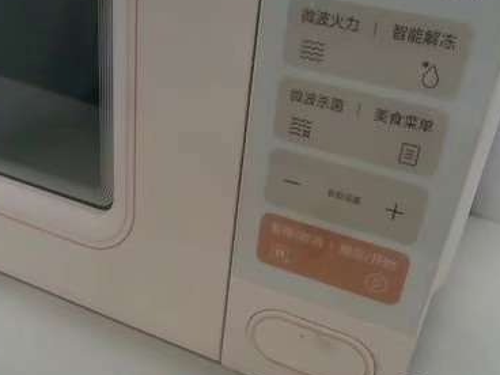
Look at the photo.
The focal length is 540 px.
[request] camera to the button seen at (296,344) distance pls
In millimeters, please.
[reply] 229 millimeters.
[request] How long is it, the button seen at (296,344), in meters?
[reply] It comes to about 0.056 meters.
